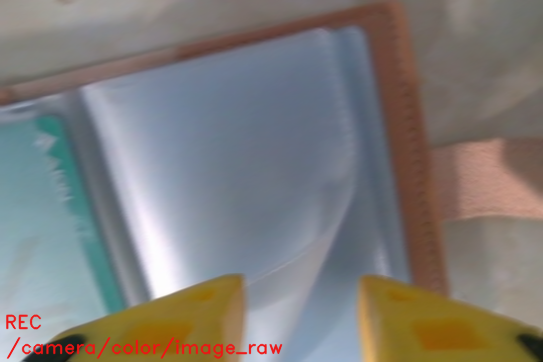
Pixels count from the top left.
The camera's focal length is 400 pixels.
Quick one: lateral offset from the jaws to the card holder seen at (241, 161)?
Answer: Probably 15 millimetres to the left.
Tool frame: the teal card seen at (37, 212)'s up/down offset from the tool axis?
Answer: Around 13 millimetres up, I think.
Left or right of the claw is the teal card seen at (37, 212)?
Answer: That's left.
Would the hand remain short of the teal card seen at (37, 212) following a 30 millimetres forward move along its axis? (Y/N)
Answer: N.
